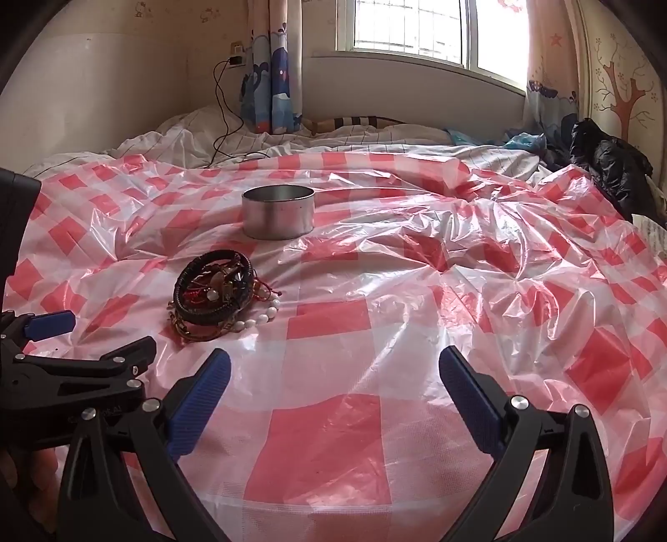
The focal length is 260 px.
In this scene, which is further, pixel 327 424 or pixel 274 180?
pixel 274 180

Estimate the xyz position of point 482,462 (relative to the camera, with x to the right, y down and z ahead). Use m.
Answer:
(0.071, 0.088, 0.085)

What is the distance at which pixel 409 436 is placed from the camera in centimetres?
10.4

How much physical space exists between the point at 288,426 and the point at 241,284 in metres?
0.121

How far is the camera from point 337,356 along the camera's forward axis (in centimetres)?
15.1

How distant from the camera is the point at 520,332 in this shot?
171mm

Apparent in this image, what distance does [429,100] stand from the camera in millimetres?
924

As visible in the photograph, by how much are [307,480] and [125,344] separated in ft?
0.557

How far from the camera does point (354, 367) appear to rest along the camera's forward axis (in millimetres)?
142

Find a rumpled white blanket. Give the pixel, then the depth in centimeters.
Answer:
(292, 146), 79.7 centimeters

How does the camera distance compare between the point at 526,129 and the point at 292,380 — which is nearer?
the point at 292,380

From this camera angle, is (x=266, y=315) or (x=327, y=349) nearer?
(x=327, y=349)

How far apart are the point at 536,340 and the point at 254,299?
0.251m

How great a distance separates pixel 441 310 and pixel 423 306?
0.015 metres

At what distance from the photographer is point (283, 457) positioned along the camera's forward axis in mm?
97

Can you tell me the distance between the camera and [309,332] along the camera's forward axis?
6.73 inches

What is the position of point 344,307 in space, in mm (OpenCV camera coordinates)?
(8, 21, 194)

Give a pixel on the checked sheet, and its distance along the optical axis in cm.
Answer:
(417,292), 20.4 cm

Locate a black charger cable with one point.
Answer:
(235, 60)

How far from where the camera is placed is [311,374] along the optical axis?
141 mm

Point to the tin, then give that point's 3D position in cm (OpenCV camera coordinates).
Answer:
(278, 212), at (-6.6, -8.0, 29.1)
